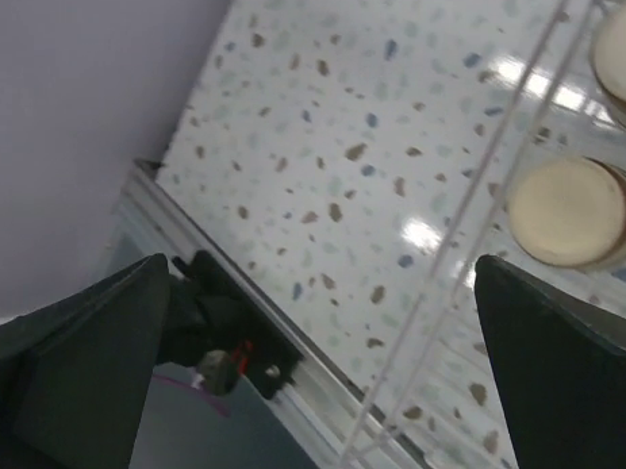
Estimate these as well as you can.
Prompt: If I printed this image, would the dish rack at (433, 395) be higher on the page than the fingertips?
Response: No

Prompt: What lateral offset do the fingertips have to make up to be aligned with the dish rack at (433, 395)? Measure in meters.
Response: 0.100 to the right

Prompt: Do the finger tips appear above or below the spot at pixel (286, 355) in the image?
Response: Above

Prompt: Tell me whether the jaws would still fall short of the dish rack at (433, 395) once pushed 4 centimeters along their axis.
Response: Yes

